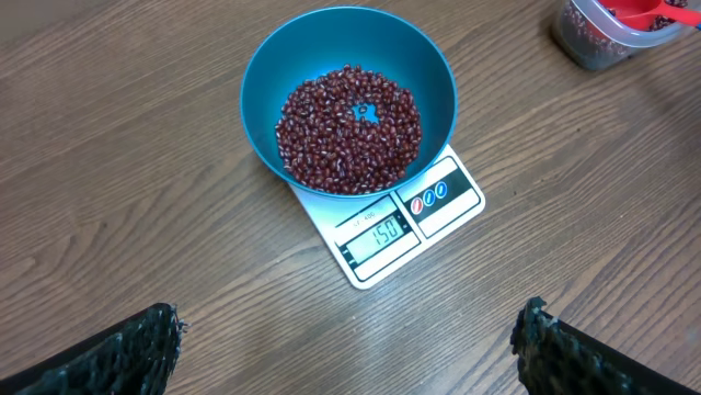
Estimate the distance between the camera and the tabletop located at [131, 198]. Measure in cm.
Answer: 35.5 centimeters, roughly.
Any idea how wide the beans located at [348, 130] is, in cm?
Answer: Somewhere near 13.3 centimeters.
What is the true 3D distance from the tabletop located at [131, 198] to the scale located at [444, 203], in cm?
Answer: roughly 30.9 centimeters
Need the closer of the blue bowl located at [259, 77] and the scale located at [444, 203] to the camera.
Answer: The blue bowl is in front.
